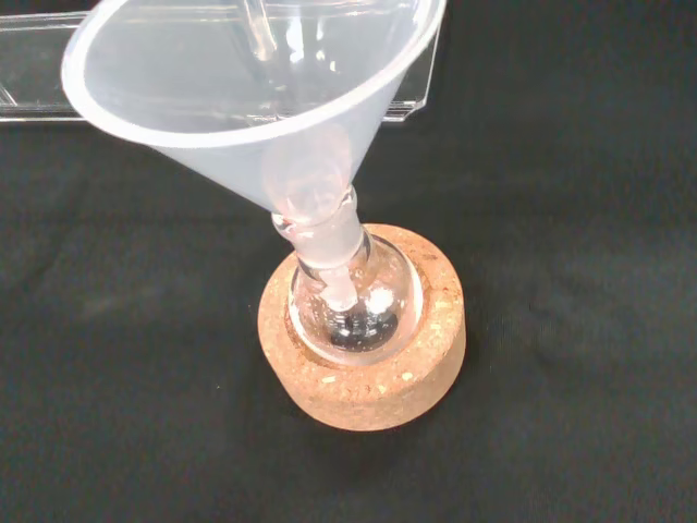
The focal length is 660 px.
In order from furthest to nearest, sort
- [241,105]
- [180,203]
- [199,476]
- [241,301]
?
[180,203], [241,301], [199,476], [241,105]

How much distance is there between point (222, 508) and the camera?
0.246 m

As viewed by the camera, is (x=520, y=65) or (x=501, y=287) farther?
(x=520, y=65)

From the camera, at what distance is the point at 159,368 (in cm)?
28.6

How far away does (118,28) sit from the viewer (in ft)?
0.532

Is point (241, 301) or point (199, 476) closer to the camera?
point (199, 476)

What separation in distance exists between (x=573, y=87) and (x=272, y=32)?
0.206 metres

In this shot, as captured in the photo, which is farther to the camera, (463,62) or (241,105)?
(463,62)

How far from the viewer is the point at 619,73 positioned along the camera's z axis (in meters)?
0.341

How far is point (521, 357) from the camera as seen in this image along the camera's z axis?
0.853ft

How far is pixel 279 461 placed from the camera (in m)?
0.253

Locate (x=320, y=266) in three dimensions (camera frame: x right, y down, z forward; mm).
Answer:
(-10, 1, 213)

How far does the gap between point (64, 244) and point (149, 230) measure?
0.146 feet

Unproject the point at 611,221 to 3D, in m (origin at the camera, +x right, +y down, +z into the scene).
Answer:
(0.112, -0.018, 0.289)

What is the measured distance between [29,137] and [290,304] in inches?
9.40

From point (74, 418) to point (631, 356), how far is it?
22.4 centimetres

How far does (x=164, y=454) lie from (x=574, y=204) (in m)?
0.203

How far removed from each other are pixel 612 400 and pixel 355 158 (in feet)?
0.483

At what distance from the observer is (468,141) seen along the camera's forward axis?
332mm

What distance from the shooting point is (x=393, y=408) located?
238mm

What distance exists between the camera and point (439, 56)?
0.372m

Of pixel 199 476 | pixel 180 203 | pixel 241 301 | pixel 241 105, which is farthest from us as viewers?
pixel 180 203

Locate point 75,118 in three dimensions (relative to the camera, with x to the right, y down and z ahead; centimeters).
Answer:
(-16.2, -8.5, 39.5)
